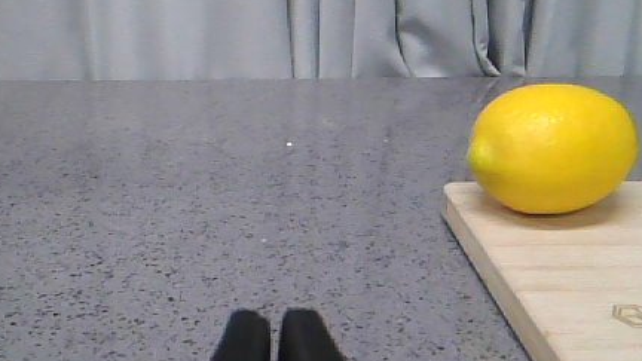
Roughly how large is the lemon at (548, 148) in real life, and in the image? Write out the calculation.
Actual size ~ 7.8 cm
Edges: (468, 148), (636, 148)
Size in pixels = 636 - 468 = 168 px
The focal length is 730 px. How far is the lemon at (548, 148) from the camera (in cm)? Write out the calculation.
Distance from the camera = focal length * actual size / size in pixels = 730 * 7.8 / 168 = 33.9 cm
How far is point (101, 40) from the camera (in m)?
0.714
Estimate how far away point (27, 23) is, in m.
0.695
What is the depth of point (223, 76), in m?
0.724
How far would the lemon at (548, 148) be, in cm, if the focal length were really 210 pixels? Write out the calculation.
Distance from the camera = focal length * actual size / size in pixels = 210 * 7.8 / 168 = 9.8 cm
